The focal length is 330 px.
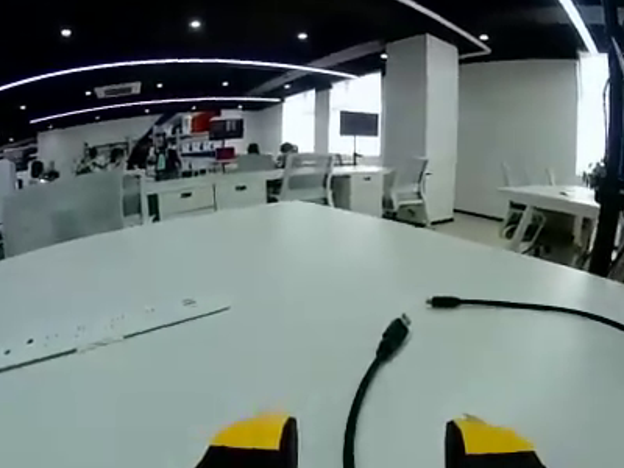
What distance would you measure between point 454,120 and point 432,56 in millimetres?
982

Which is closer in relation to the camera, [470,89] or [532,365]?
[532,365]

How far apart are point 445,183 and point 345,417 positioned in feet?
14.843

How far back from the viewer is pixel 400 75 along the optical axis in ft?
13.254

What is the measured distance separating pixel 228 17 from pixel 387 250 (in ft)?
13.695

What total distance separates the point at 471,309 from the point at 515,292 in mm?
82

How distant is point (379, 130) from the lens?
16.107 ft

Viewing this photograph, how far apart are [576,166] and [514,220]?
8.512ft

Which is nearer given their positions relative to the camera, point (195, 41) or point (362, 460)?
point (362, 460)

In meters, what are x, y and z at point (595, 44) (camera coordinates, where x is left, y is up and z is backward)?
(-3.044, 2.316, -2.191)

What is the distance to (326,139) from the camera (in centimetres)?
594.0

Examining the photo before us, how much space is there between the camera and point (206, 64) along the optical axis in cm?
507.4

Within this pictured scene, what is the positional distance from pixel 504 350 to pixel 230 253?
413 millimetres

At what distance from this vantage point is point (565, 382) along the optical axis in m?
0.168

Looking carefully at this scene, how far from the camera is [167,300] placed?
1.132 ft

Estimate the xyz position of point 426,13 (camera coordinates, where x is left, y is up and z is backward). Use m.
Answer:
(-1.167, 2.549, -2.943)

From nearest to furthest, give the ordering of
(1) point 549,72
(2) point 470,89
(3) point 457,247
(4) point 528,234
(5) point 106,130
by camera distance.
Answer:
(3) point 457,247 → (4) point 528,234 → (1) point 549,72 → (2) point 470,89 → (5) point 106,130

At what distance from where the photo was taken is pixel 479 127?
444.2 cm

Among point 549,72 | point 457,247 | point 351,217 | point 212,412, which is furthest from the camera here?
point 549,72

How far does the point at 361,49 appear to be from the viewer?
4729 millimetres

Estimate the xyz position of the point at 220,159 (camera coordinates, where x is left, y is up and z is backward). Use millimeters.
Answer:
(1525, 1224, -5192)

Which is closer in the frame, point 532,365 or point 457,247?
point 532,365

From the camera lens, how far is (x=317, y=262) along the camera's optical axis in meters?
0.451
